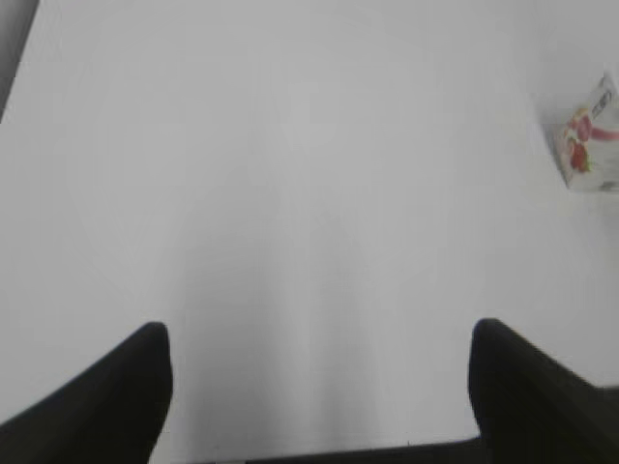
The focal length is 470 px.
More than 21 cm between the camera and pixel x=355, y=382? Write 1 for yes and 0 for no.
1
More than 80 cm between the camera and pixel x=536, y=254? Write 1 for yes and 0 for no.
0
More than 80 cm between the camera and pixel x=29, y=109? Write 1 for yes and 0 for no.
0
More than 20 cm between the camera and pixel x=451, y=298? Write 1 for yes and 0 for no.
1
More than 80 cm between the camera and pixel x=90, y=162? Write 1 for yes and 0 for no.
0
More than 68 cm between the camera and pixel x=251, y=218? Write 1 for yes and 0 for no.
0
